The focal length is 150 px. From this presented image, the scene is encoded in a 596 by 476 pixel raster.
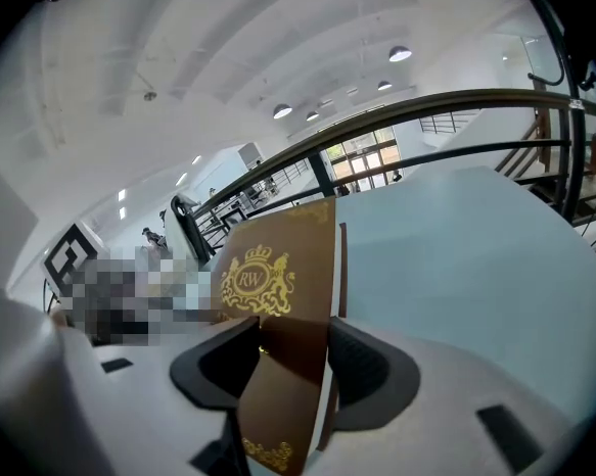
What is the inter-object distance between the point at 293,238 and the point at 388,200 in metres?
0.432

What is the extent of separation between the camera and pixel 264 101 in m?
4.244

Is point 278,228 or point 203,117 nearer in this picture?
point 278,228

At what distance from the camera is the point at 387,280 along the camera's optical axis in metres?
0.226

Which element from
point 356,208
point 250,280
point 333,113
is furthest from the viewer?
point 333,113

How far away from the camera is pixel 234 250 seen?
14.8 centimetres

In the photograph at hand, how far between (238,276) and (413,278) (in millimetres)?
247

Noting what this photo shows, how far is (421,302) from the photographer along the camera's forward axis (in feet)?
0.552

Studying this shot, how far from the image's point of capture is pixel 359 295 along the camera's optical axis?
0.751ft

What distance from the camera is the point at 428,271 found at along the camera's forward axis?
19.9cm

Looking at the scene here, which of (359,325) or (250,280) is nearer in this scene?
(359,325)

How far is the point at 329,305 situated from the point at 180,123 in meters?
4.444

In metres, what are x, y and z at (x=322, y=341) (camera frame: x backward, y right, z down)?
(-0.092, 0.017, 0.071)

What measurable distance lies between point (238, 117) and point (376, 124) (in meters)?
5.143

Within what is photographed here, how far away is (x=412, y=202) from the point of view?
365 millimetres

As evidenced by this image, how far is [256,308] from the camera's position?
0.115 meters

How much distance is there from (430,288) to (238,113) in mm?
5729

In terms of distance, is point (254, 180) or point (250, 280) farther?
point (254, 180)

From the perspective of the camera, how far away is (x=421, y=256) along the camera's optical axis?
0.226 meters

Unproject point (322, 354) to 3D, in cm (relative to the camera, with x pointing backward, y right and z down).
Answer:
(-8.8, 1.7, 7.9)

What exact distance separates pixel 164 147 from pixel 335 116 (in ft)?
19.443

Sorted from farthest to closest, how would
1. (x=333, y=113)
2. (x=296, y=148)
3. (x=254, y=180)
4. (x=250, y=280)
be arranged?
(x=333, y=113), (x=254, y=180), (x=296, y=148), (x=250, y=280)

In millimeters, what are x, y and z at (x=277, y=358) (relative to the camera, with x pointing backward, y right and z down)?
(-96, -15, 89)
